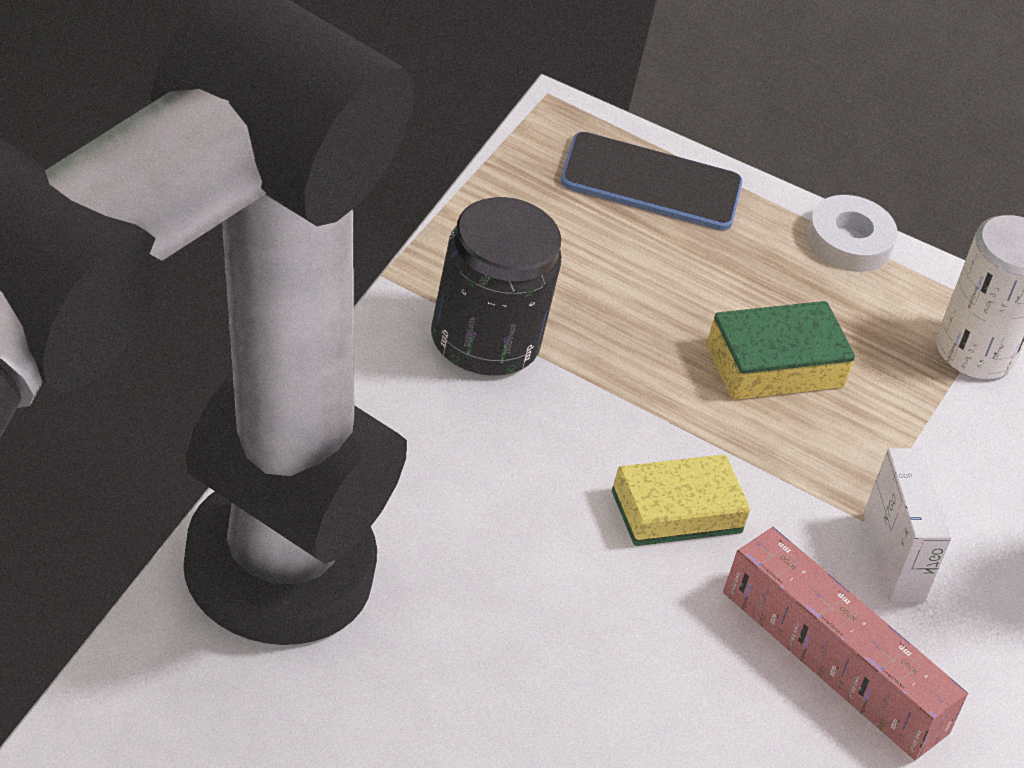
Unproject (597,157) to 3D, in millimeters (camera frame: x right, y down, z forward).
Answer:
(70, -186, 2355)

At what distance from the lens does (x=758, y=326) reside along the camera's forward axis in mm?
2207

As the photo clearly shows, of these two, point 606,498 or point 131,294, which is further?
point 606,498

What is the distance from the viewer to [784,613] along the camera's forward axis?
201.8 centimetres

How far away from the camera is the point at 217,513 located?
1988 millimetres

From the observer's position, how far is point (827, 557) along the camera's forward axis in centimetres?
210.1

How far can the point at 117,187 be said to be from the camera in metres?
1.55

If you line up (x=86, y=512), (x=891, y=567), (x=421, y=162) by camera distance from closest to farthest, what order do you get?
(x=891, y=567)
(x=86, y=512)
(x=421, y=162)

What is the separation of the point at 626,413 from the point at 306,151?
664mm

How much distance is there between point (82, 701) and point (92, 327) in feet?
1.39

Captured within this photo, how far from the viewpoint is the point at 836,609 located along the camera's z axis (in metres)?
2.00

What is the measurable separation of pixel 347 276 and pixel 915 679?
1.710 feet

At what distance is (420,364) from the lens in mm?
2169

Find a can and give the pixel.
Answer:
[987,303]

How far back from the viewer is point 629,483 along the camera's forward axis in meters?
2.08

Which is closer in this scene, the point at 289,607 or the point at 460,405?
the point at 289,607

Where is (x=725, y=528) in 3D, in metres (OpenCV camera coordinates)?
(0.155, 0.105, 2.092)

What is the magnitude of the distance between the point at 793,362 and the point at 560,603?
0.964ft
